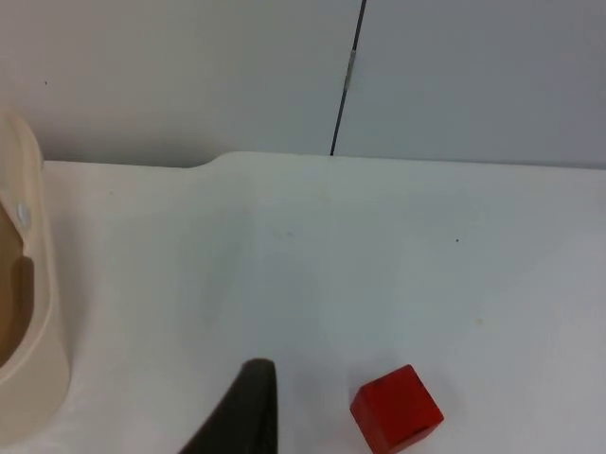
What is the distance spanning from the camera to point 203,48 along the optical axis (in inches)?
21.56

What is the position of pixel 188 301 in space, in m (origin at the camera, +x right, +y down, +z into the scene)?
(-0.107, 0.055, 0.545)

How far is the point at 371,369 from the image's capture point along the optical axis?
523mm

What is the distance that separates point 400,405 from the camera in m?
0.453

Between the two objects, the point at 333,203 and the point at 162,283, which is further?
the point at 333,203

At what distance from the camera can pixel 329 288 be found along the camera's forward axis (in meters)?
0.569

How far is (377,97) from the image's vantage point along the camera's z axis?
0.604 m

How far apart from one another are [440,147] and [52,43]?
0.419 m

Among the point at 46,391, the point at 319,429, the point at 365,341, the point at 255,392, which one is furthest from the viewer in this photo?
the point at 365,341

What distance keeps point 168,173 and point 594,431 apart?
0.486m

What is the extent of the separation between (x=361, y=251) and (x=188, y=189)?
7.75 inches

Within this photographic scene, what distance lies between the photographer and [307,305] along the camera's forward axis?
21.86 inches

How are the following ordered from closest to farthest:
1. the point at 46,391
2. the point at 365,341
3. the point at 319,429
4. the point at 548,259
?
the point at 46,391, the point at 319,429, the point at 365,341, the point at 548,259

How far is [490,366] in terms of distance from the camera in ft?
1.763

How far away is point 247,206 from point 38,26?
0.836ft

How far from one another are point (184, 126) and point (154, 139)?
1.61 inches

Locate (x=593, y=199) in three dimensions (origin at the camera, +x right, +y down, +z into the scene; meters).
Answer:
(0.338, -0.052, 0.677)

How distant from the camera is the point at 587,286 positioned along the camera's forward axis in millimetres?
603

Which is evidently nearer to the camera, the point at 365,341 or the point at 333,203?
the point at 365,341

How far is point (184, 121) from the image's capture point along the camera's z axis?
624mm

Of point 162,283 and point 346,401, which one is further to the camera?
point 162,283

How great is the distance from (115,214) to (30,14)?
197 mm

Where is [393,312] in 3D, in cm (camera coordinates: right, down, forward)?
(8.9, 6.7, 56.0)
